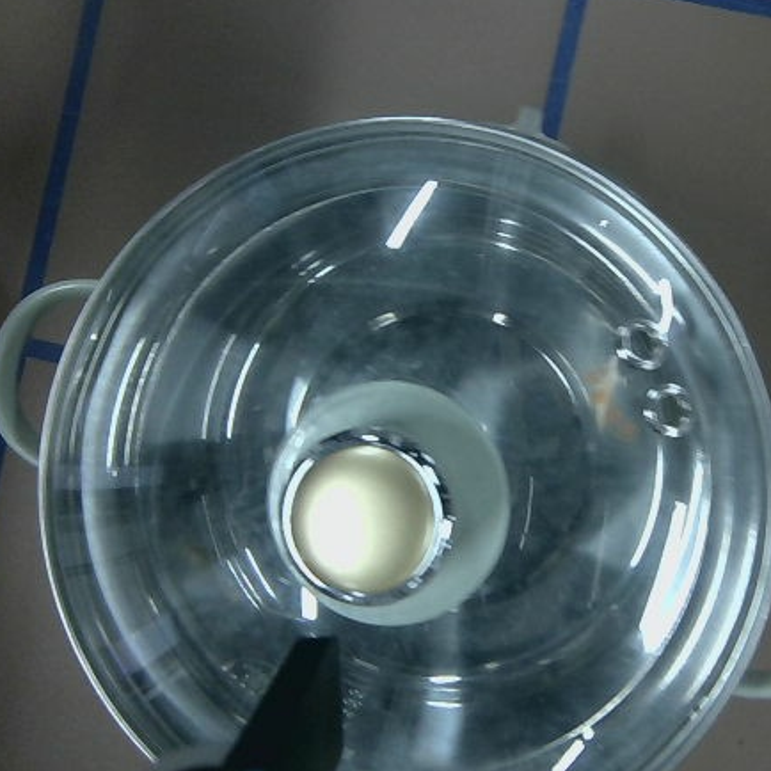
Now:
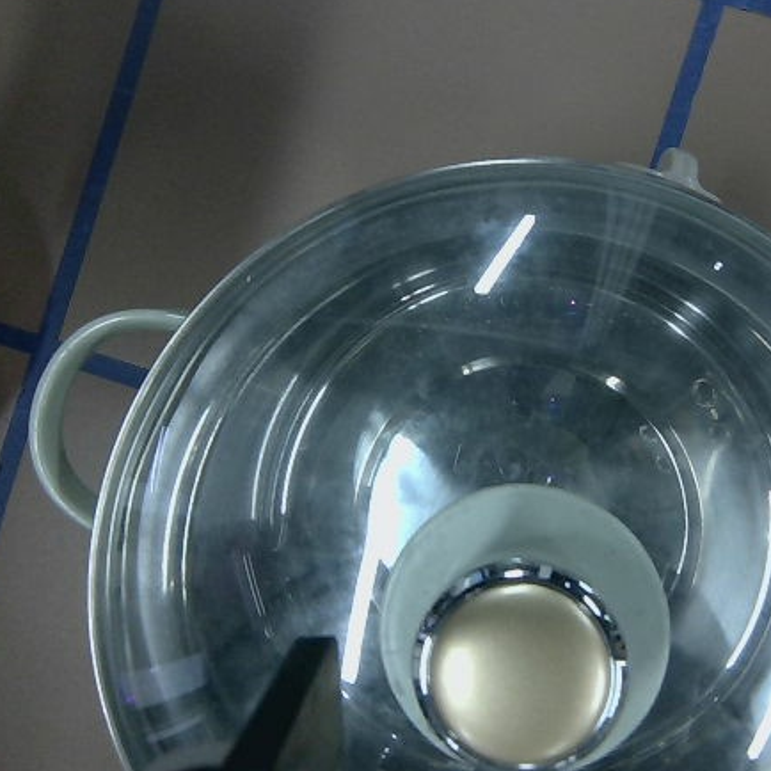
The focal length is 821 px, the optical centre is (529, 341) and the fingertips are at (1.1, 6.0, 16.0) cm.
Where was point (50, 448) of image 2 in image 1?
[3, 405]
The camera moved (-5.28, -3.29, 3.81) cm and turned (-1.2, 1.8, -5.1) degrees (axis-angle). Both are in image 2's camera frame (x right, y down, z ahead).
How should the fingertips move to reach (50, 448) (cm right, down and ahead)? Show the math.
Same point in image 1: (3, 405)
Lens distortion: small
Corrected for the turn = (3, 405) rotated by (1.2, -1.8, 5.1) degrees = (-37, 340)
Shift in y = 340 - 448 = -108 px
Pixels from centre = 340 - 341 = -1 px
Depth = (focal length * move down - pixels from centre * move ahead) / shift = (821 * (-3.29) - (-1) * 3.81) / (-108) = (-2701.09 - (-3.81)) / (-108) = -2697.28 / (-108) = 25.0 cm
Right of the camera = (x - centre x) * depth / focal length = (50 - 529) * 25.0 / 821 = -14.6 cm
Down from the camera = (y - centre y) * depth / focal length = (448 - 341) * 25.0 / 821 = 3.3 cm
From the fingertips = (right, down, depth) - fingertips = (-14.6, 3.3, 25.0) - (1.1, 6.0, 16.0) = (-15.7, -2.7, 9.0) cm
If I closed now, would that point be between the fingertips? no
